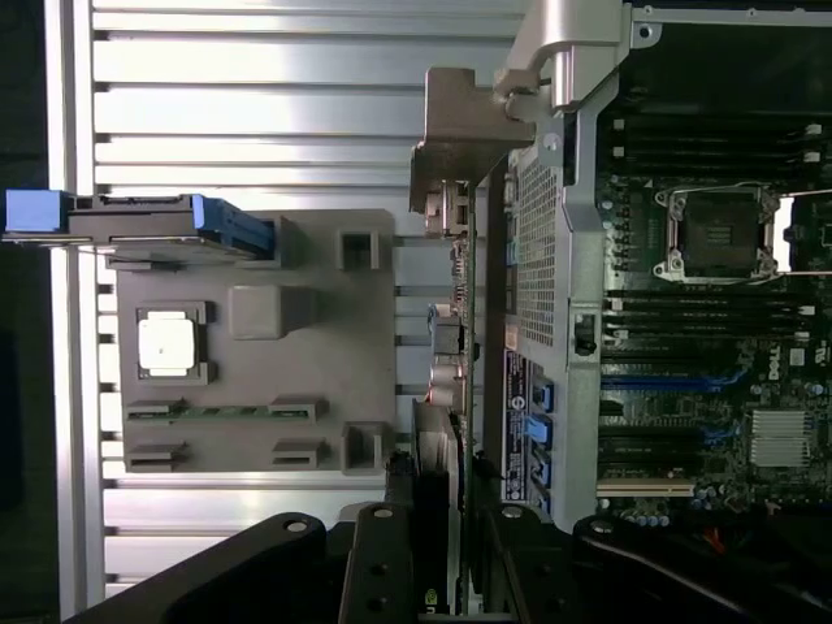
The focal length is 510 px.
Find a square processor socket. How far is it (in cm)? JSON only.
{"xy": [720, 228], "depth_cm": 39.2}
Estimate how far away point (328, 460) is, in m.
0.401
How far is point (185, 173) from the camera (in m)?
0.406
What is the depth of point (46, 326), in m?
1.255
